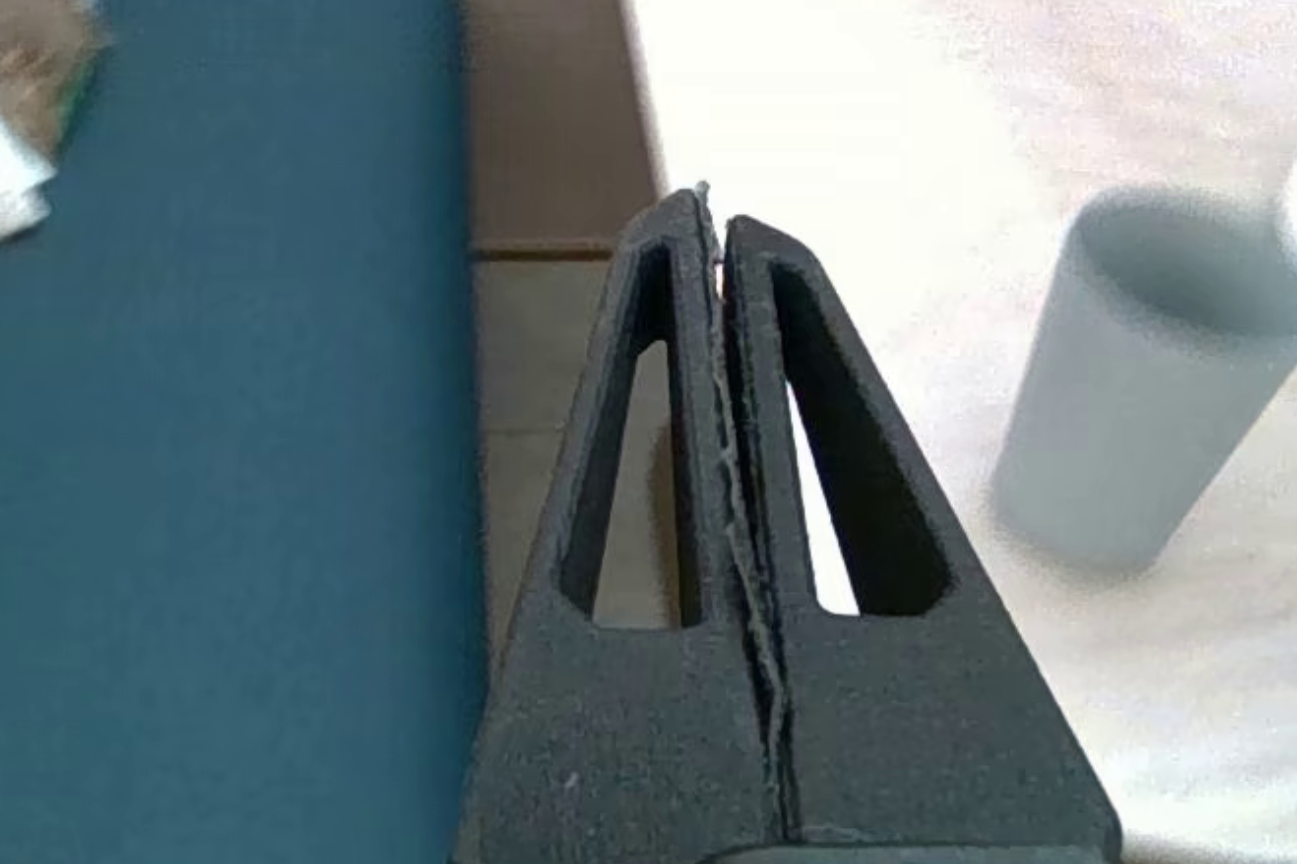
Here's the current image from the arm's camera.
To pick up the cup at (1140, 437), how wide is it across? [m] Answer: About 0.070 meters, judging by the image.
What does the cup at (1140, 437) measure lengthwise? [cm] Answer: Roughly 13.1 centimeters at its longest.
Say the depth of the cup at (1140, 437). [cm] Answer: It's roughly 38.9 centimeters from the lens.
